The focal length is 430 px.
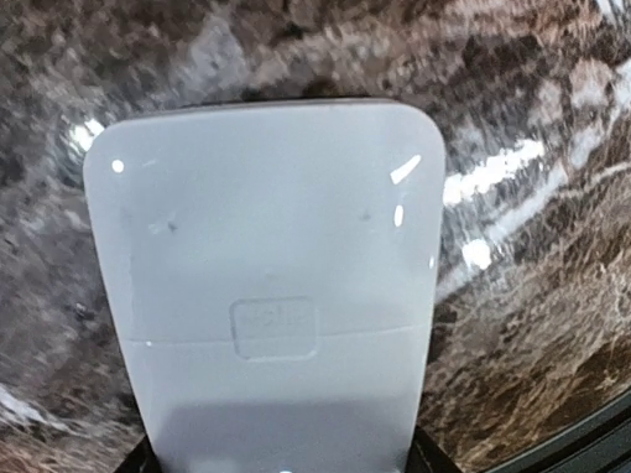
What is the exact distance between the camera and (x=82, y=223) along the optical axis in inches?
3.13

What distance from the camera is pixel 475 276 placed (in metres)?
0.089

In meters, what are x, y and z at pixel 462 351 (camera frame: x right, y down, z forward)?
(0.035, 0.027, 0.095)

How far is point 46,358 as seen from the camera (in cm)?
8.9

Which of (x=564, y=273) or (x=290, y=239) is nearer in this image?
(x=290, y=239)

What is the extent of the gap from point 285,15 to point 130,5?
0.098ft

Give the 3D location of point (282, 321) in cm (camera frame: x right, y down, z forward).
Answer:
(-0.5, 1.4, 6.7)

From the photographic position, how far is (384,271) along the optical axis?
0.218 feet

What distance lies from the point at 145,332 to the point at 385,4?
0.239 feet

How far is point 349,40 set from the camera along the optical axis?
72 mm

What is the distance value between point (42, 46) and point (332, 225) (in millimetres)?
68

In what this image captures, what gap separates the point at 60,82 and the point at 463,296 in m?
0.097

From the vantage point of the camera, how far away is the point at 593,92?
7.8 centimetres

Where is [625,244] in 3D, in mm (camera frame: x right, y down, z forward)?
(81, 3, 90)

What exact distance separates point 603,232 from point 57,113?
126mm

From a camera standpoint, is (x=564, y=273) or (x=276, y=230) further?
(x=564, y=273)

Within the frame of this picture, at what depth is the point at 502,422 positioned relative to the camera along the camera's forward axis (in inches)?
4.12

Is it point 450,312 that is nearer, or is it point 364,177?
point 364,177

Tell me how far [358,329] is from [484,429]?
66 mm

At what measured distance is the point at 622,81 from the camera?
0.077m

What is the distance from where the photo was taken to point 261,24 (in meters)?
0.070
